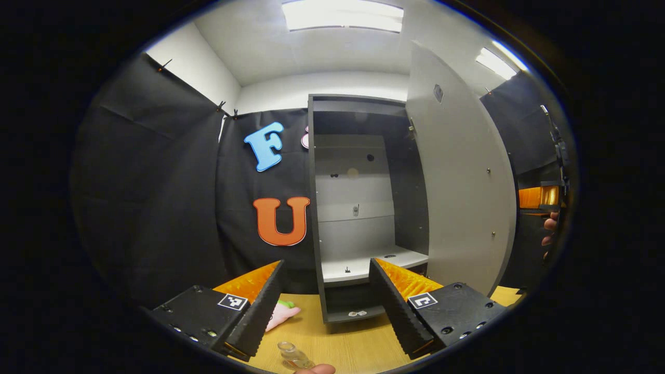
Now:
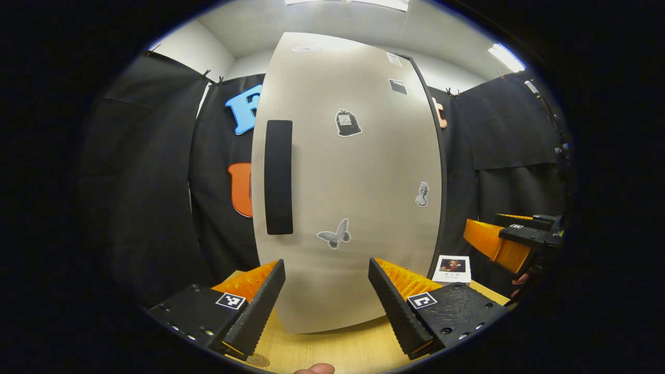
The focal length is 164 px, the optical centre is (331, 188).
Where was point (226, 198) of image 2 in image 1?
[252, 229]
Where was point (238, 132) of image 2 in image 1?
[259, 169]
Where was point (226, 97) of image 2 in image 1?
[243, 132]
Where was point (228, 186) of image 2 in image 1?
[254, 219]
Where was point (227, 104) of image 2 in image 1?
[246, 140]
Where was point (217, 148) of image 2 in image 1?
[241, 183]
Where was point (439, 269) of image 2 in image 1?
hidden
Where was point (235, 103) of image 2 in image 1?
[253, 139]
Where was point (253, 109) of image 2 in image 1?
[272, 147]
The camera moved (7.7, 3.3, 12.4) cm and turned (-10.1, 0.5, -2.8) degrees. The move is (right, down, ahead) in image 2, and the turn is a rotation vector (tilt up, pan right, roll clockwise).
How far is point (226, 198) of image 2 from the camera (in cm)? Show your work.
Match in image 1: (252, 229)
Lens distortion: too large to triangulate
Estimated depth ≈ 66.4 cm
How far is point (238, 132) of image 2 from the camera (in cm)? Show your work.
Match in image 1: (259, 169)
Lens distortion: too large to triangulate
Estimated depth ≈ 69.3 cm
